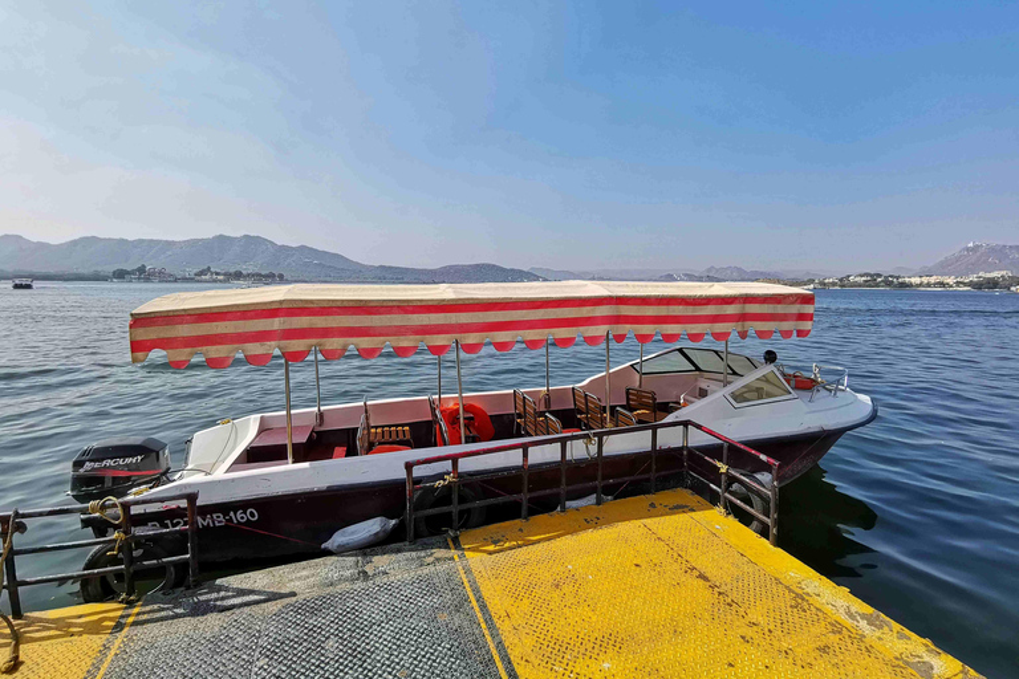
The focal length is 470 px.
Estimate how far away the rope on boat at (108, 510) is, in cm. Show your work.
Endpoints: (88, 510), (124, 510)
True size ≈ 31.5 cm
Size in the image = 124 - 88 = 36 px
Depth = focal length * true size / size in the image = 470 * 31.5 / 36 = 411.2 cm
